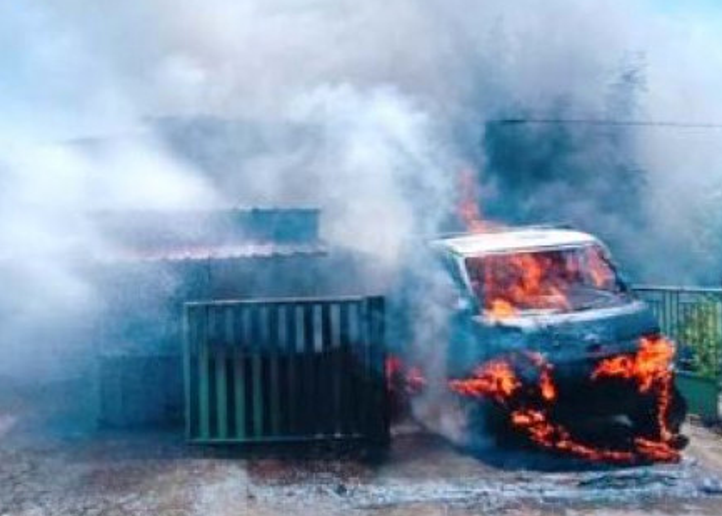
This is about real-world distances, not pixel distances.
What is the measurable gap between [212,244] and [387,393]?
4253mm

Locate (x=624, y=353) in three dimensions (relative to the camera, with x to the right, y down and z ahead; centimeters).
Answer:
(222, 80, 889)

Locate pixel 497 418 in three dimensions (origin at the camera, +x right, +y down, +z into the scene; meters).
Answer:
(1.15, 1.34, 8.91)

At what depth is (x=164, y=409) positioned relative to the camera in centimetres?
1053

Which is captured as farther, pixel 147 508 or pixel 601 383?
pixel 601 383

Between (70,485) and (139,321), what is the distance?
3.02 m

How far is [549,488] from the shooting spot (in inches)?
309

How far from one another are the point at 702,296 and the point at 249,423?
502 centimetres

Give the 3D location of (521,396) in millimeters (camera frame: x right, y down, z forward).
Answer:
(1329, 1148, 8798)

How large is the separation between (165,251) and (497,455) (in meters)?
5.08

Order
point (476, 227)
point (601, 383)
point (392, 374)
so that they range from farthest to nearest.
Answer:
point (476, 227) → point (392, 374) → point (601, 383)

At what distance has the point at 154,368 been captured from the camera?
10521mm

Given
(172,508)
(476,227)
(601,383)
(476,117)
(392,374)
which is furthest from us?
(476,117)

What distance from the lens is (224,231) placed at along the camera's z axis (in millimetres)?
13566

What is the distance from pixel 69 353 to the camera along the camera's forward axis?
46.9 feet

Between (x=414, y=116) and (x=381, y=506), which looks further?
(x=414, y=116)

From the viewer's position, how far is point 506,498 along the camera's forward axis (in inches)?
300

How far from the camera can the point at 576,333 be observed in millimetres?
8730

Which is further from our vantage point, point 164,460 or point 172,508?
point 164,460

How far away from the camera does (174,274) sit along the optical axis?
455 inches

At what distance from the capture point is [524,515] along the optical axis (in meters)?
7.24

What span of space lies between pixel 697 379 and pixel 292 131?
7.92 m

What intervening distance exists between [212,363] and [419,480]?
233cm
